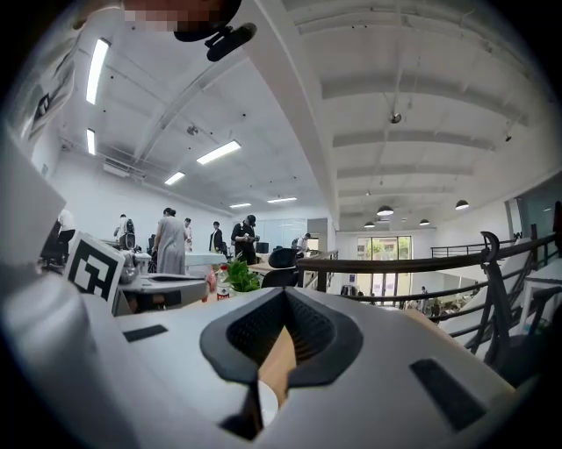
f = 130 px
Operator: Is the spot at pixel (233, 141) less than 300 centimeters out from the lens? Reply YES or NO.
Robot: YES
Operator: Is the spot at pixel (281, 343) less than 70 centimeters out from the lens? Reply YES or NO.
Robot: YES
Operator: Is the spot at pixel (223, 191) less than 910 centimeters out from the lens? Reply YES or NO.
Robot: YES
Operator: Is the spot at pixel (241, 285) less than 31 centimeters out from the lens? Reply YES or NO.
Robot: NO
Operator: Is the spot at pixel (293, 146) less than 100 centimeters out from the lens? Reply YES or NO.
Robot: NO
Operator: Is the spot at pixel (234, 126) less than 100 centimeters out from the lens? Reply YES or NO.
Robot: NO
